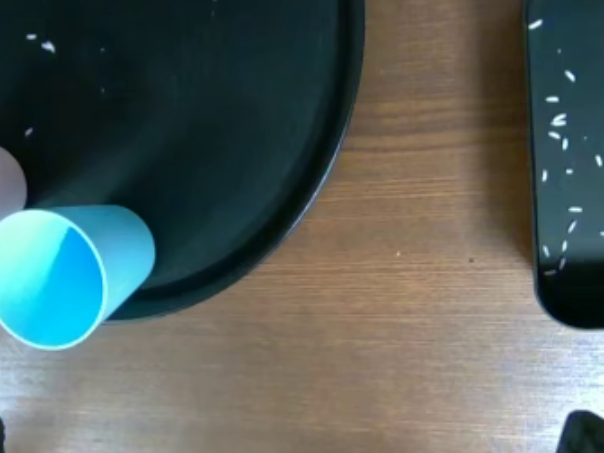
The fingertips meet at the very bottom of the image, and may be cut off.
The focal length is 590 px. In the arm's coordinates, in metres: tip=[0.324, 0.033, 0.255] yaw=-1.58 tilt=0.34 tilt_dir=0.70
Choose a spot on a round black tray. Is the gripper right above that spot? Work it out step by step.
Round black tray: pixel (177, 119)
Going straight down, the gripper lands at: (379, 210)
Gap right in the picture ~ -0.124 m
Gap up in the picture ~ 0.053 m
Picture right, in the arm's axes = (cos(yaw), sin(yaw)) = (cos(-1.58), sin(-1.58)) = (-0.009, -1.000)
Picture up, in the arm's axes = (-sin(yaw), cos(yaw)) = (1.000, -0.009)
Move = gap right * picture right + gap up * picture up = -0.124 * (-0.009, -1.000) + 0.053 * (1.000, -0.009) = (0.054, 0.124) m
Target = tip + move = (0.324, 0.033) + (0.054, 0.124) = (0.378, 0.157) m
Length of the move = sqrt(0.054**2 + 0.124**2) = 0.135 m
Lined up (within 0.02 m)? 0.135 >= 0.02, so no
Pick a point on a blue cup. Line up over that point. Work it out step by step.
Blue cup: pixel (69, 256)
Going straight down, the gripper lands at: (379, 210)
Gap right in the picture ~ -0.192 m
Gap up in the picture ~ -0.033 m
Picture right, in the arm's axes = (cos(yaw), sin(yaw)) = (cos(-1.58), sin(-1.58)) = (-0.009, -1.000)
Picture up, in the arm's axes = (-sin(yaw), cos(yaw)) = (1.000, -0.009)
Move = gap right * picture right + gap up * picture up = -0.192 * (-0.009, -1.000) + (-0.033) * (1.000, -0.009) = (-0.031, 0.192) m
Target = tip + move = (0.324, 0.033) + (-0.031, 0.192) = (0.293, 0.225) m
Length of the move = sqrt((-0.031)**2 + 0.192**2) = 0.194 m
Lined up already (within 0.02 m)? 0.194 >= 0.02, so no
